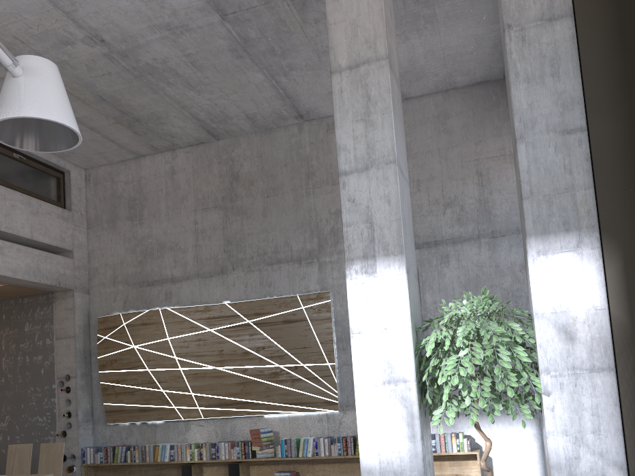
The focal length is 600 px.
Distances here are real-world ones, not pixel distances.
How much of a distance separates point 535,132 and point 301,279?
14.3 feet

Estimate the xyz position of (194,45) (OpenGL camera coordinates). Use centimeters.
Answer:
(-124, 190, -636)

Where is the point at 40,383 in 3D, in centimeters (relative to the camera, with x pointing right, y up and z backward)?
(-396, -207, -826)

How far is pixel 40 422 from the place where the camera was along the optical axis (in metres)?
8.13

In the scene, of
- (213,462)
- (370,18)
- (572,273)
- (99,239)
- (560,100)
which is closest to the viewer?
(572,273)

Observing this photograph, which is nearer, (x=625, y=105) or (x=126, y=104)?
(x=625, y=105)

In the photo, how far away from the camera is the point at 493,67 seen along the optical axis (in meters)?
7.25

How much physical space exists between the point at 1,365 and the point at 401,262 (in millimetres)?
7155

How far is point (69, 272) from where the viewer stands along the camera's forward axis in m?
8.38

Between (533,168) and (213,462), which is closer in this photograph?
(533,168)

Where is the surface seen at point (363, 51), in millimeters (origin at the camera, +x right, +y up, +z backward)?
(308, 1250, -4316)

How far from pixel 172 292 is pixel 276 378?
6.51ft

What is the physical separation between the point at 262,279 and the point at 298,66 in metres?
2.65

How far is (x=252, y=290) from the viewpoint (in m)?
7.91

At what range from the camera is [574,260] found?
359 cm

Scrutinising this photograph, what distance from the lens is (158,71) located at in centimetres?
676

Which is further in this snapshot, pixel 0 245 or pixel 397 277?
pixel 0 245

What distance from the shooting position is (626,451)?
10.8ft

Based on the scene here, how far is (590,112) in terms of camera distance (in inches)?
148

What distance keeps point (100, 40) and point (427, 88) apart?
3742 mm

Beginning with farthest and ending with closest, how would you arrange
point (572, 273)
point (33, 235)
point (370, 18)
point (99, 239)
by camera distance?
1. point (99, 239)
2. point (33, 235)
3. point (370, 18)
4. point (572, 273)

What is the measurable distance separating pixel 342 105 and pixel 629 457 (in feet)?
9.35

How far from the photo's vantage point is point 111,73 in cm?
672
